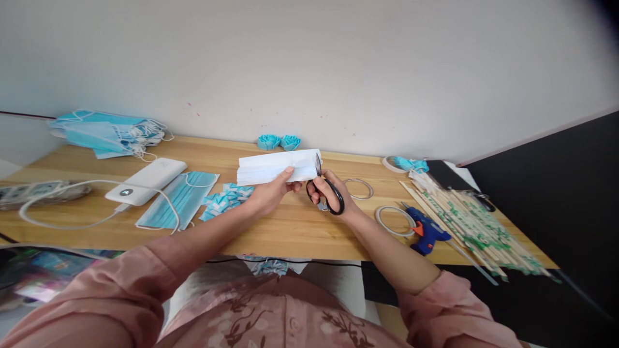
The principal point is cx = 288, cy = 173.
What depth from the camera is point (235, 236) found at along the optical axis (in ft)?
0.885

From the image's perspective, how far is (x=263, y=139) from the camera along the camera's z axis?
1.500ft

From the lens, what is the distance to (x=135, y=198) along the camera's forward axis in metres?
0.301

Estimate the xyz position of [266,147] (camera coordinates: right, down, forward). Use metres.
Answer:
(-0.068, -0.106, 0.465)

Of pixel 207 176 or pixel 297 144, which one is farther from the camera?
pixel 297 144

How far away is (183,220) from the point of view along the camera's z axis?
295 mm

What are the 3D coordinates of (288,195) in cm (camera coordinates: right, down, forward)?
(-0.2, 7.3, 37.9)

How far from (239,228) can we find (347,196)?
0.669 ft

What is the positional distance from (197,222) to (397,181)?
54.2 centimetres

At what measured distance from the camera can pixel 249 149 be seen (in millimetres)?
476

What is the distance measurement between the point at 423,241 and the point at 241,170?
0.421 m

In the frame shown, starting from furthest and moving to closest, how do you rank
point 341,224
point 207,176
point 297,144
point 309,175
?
point 297,144, point 207,176, point 341,224, point 309,175

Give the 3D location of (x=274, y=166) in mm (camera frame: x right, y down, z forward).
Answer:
(-27, -16, 280)

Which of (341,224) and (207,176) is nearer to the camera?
(341,224)

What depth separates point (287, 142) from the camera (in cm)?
45.9

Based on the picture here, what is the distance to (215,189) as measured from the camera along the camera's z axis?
357mm

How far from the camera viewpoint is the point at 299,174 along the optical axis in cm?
28.2

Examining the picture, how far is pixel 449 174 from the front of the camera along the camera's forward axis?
497 millimetres

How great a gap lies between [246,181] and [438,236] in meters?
0.433

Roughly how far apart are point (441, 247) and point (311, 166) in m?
0.384

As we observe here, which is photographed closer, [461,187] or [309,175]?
[309,175]

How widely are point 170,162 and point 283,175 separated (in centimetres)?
29.3

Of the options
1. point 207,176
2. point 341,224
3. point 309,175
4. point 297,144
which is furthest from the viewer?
point 297,144
